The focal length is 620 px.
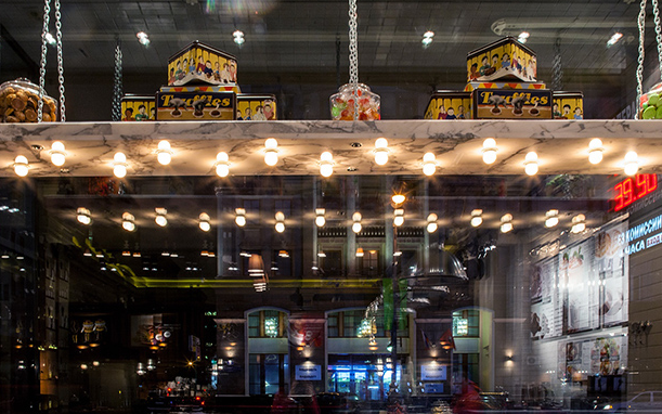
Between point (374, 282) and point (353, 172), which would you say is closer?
point (353, 172)

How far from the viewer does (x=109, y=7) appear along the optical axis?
3855mm

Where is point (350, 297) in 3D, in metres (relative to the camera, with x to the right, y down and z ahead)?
(0.12, 0.55, 3.79)

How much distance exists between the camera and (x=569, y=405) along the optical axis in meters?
3.60

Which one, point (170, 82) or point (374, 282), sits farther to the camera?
point (374, 282)

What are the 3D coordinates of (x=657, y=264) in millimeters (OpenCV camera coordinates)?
(1899, 338, 3591)

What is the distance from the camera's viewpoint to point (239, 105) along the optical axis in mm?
2824

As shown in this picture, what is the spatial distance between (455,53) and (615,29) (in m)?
1.00

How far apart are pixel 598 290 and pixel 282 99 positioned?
2226mm

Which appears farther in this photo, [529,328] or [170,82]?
[529,328]

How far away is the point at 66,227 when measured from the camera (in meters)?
3.80

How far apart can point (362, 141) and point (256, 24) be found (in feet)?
5.31

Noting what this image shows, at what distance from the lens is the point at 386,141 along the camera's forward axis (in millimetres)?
2620

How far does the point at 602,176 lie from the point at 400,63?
4.66ft

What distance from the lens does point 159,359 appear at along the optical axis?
12.2 ft

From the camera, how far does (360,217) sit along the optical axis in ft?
12.5

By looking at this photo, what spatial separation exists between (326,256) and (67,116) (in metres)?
1.80

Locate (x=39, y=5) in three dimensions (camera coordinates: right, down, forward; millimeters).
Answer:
(-1769, -1221, 3837)

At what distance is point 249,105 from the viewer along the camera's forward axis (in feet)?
9.25

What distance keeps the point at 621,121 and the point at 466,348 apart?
5.55ft

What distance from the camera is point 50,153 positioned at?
2775 mm
